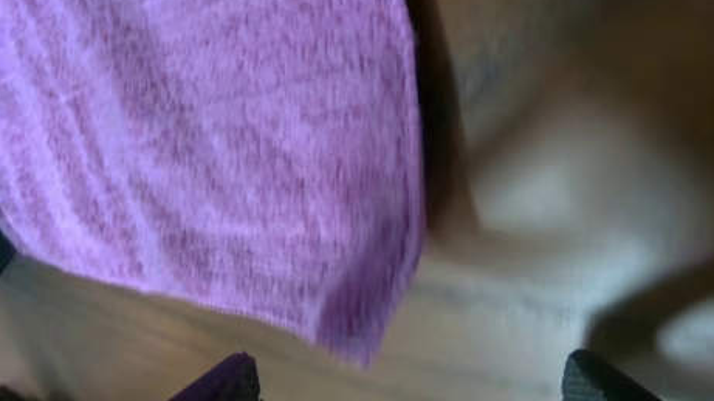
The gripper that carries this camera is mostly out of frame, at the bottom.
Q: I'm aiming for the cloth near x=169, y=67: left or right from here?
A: left
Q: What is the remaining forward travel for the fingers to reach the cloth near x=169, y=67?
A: 61 mm
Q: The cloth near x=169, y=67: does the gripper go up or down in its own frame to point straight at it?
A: up
